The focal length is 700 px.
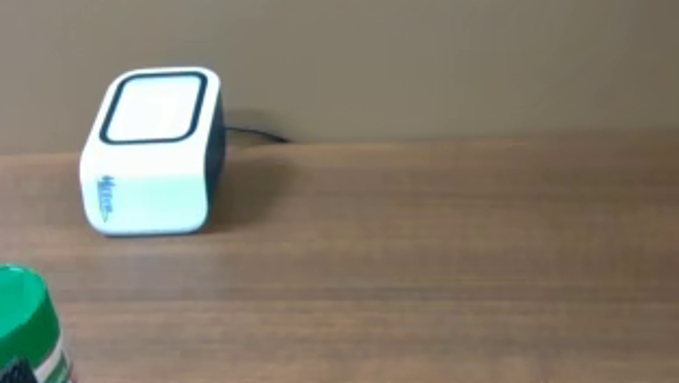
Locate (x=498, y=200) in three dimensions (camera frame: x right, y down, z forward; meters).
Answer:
(0.121, 0.006, 0.528)

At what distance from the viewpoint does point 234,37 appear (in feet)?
1.999

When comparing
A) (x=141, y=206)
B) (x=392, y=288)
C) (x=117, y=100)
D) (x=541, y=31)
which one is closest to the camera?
(x=392, y=288)

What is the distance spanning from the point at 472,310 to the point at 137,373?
0.191 metres

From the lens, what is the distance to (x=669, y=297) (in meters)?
0.411

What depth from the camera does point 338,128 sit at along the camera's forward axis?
64.4cm

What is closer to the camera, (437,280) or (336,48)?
(437,280)

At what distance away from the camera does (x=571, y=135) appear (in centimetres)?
62.0

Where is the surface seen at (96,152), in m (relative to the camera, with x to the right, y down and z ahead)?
(-0.172, -0.028, 0.507)

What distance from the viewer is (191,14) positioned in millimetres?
601

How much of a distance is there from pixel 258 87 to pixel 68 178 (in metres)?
0.181

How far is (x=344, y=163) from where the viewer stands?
60.5 centimetres

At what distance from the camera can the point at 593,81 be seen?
603 mm

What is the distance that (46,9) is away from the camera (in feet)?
1.999

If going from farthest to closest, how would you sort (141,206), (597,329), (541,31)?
(541,31) > (141,206) > (597,329)

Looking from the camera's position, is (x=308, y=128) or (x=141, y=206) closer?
(x=141, y=206)

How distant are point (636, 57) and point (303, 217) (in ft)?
1.055

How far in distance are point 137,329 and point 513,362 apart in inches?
8.54

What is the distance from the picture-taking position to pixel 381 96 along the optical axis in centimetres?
62.5

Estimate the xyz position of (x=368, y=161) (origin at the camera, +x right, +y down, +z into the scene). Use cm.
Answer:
(2.6, -2.7, 60.6)

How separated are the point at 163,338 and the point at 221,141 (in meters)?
0.188

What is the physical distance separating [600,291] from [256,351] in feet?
0.681

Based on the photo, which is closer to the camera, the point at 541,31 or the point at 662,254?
the point at 662,254
